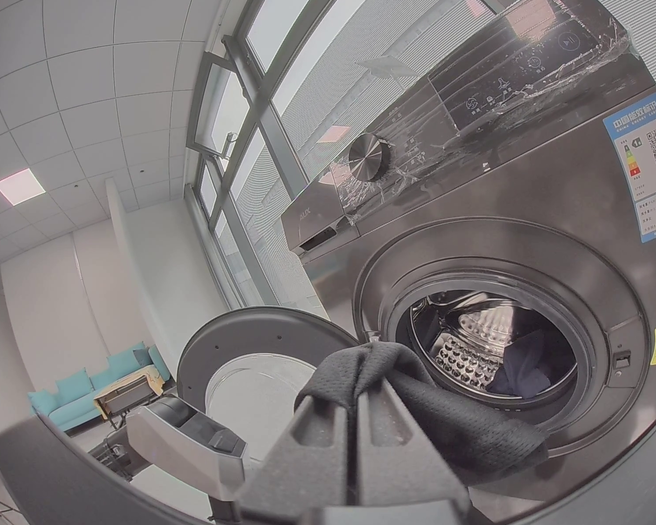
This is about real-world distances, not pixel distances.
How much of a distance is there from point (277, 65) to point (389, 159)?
169.6 centimetres

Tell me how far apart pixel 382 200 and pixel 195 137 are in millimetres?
3076

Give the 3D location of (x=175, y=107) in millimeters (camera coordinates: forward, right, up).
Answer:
(1931, -1739, 1658)

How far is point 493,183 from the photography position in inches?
6.70

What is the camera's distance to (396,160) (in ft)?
0.754

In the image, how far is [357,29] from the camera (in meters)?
0.831

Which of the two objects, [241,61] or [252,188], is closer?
[241,61]

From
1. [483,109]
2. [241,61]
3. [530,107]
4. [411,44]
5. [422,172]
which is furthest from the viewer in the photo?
[241,61]

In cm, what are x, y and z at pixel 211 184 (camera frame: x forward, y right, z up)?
(304.2, -172.4, 109.7)

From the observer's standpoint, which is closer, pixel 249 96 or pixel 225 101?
pixel 249 96

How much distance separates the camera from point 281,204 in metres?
1.912

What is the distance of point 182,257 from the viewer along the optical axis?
11.336ft

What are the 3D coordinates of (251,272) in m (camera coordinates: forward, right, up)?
(2.862, -0.966, -0.141)

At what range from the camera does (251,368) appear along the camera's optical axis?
0.397m

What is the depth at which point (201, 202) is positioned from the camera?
3592 millimetres

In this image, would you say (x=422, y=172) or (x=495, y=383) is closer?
(x=422, y=172)

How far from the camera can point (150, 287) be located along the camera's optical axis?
309.2 cm

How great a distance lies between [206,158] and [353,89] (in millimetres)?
2540

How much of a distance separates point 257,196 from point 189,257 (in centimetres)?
214.3

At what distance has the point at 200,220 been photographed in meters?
3.554

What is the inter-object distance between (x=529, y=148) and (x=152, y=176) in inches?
158.61

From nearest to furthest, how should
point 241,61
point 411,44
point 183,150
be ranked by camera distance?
point 411,44
point 241,61
point 183,150

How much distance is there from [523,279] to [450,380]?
1.027 feet
